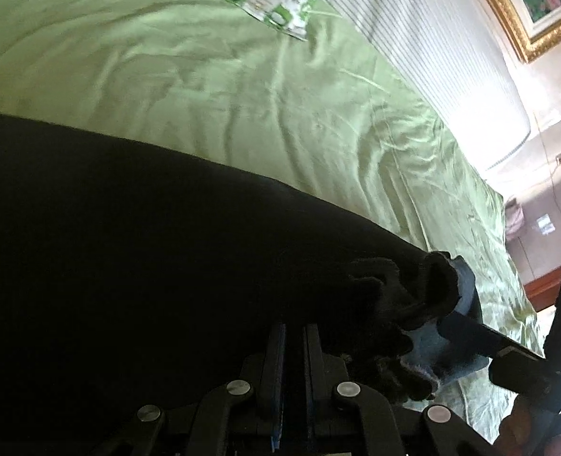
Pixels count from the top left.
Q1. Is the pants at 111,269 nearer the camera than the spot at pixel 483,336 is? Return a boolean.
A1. true

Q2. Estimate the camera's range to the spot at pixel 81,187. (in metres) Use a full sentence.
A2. The depth of the spot at pixel 81,187 is 0.097 m.

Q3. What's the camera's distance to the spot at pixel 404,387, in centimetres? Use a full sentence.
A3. The z-distance from the camera to the spot at pixel 404,387 is 13.1 cm.

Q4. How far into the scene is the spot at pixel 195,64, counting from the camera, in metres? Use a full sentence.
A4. The camera sees the spot at pixel 195,64 at a depth of 0.209 m.

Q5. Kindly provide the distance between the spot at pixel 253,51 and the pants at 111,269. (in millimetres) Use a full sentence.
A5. Between the spot at pixel 253,51 and the pants at 111,269, the distance is 281 mm.

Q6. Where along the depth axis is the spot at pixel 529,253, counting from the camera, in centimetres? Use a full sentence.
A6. In this image, the depth of the spot at pixel 529,253 is roughly 145.1 cm.

